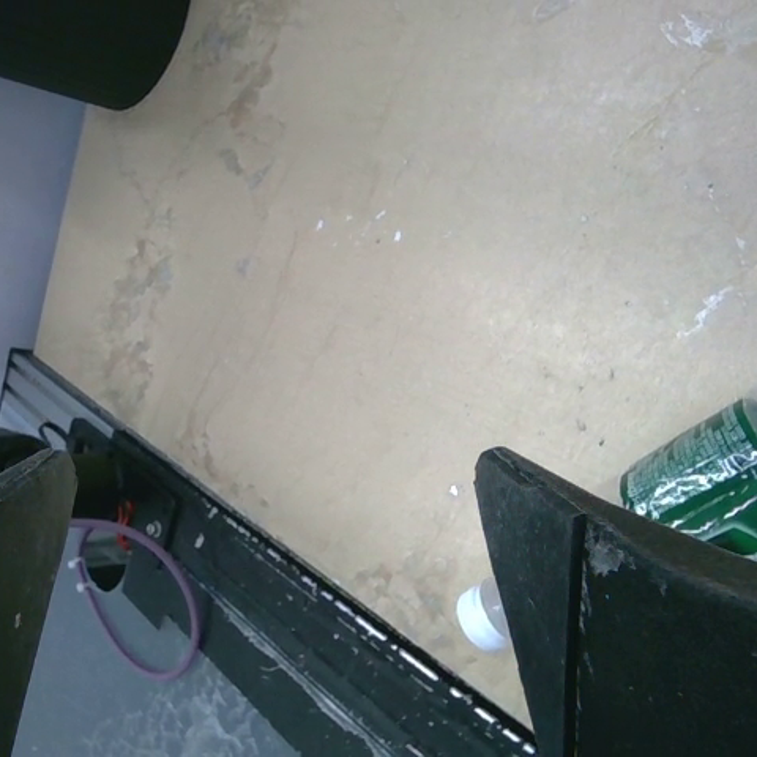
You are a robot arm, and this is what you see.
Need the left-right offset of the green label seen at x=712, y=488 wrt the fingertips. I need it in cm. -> 16.0 centimeters to the right, approximately.
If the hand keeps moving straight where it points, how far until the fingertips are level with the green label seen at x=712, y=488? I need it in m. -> The green label seen at x=712, y=488 is 0.045 meters ahead.
